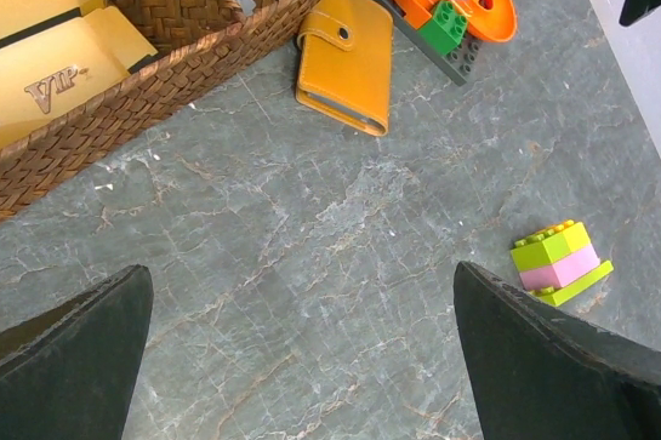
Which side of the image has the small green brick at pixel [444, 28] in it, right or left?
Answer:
right
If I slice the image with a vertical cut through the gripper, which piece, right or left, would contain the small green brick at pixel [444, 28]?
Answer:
right
